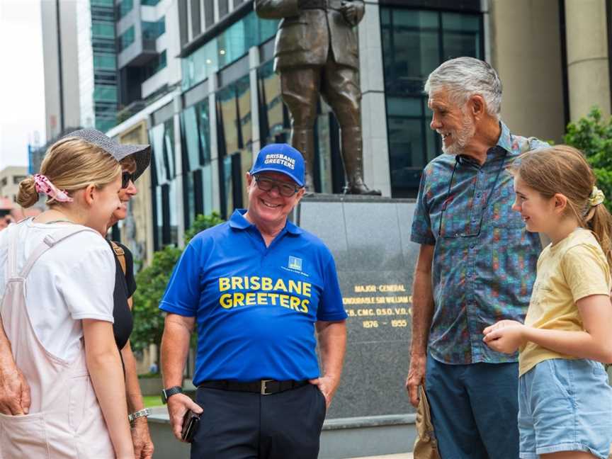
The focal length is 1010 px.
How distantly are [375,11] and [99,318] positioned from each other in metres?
32.5

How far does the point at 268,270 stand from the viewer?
4.11 meters

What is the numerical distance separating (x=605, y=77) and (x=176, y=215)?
2678 cm

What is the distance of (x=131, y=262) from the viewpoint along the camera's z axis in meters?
4.61

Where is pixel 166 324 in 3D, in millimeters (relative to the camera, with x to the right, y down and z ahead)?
(-586, 399, 4227)

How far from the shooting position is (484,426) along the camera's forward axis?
4.09 metres

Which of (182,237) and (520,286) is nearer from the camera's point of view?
(520,286)

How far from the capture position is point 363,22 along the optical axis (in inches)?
1358

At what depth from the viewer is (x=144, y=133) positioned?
194ft

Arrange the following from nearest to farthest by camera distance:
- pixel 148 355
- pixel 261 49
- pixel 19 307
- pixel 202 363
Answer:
pixel 19 307 < pixel 202 363 < pixel 261 49 < pixel 148 355

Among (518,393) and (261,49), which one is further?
(261,49)

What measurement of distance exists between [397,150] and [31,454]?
105 ft

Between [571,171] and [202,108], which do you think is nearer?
[571,171]

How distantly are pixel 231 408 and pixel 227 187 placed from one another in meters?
41.7

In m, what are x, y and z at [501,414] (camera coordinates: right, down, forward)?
(0.78, 0.74, 4.04)

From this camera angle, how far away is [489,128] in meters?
4.29

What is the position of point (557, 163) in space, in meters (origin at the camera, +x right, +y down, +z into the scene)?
(0.89, -0.24, 3.59)

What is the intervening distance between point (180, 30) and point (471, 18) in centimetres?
2050

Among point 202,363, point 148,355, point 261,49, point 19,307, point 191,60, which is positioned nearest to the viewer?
point 19,307

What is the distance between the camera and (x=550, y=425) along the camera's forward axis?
3.44 meters

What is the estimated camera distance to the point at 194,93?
49.7 meters

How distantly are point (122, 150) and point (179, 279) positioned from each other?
61 centimetres

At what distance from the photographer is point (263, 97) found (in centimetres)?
4091
